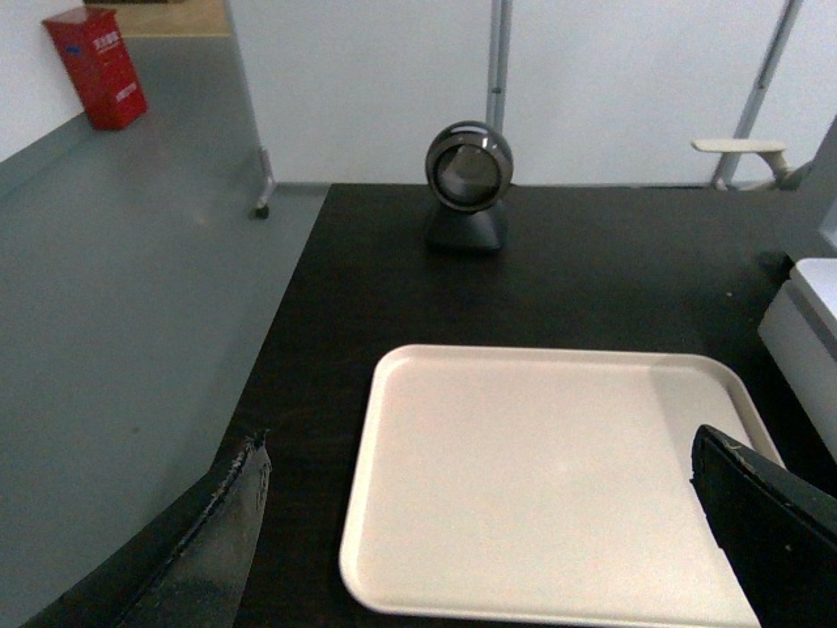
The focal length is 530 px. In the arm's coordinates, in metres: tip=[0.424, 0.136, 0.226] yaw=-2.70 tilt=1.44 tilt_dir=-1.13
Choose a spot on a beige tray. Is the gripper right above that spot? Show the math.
Beige tray: pixel (549, 486)
Going straight down, the gripper lands: below the picture
Gap right in the picture: about 0.073 m
Gap up in the picture: about 0.160 m
Picture right, in the arm's axes = (cos(yaw), sin(yaw)) = (cos(-2.70), sin(-2.70)) = (-0.904, -0.427)
Picture up, in the arm's axes = (-sin(yaw), cos(yaw)) = (0.427, -0.904)
Move = gap right * picture right + gap up * picture up = 0.073 * (-0.904, -0.427) + 0.160 * (0.427, -0.904) = (0.002, -0.176) m
Goal = tip + move = (0.424, 0.136) + (0.002, -0.176) = (0.426, -0.040) m
Distance to move = sqrt(0.002^2 + (-0.176)^2) = 0.176 m
Lined up (within 0.02 m)? 0.176 >= 0.02, so no
